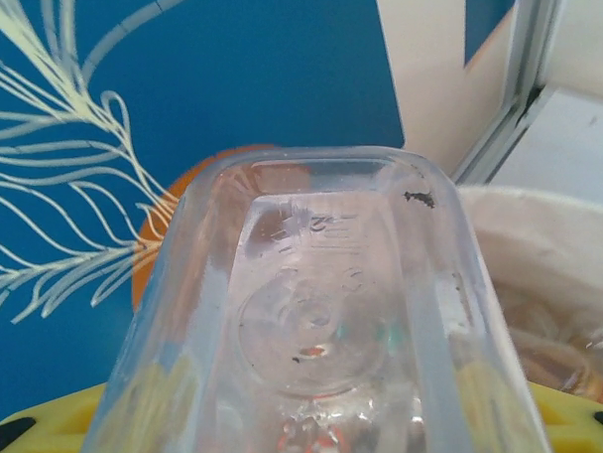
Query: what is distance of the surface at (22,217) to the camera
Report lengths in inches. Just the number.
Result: 6.6
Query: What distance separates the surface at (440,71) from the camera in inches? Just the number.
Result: 14.7
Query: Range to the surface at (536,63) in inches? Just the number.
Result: 19.6
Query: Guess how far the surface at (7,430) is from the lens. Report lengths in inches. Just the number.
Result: 2.4
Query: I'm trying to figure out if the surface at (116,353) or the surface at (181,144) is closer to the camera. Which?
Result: surface at (181,144)
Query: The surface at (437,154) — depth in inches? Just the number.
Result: 18.6
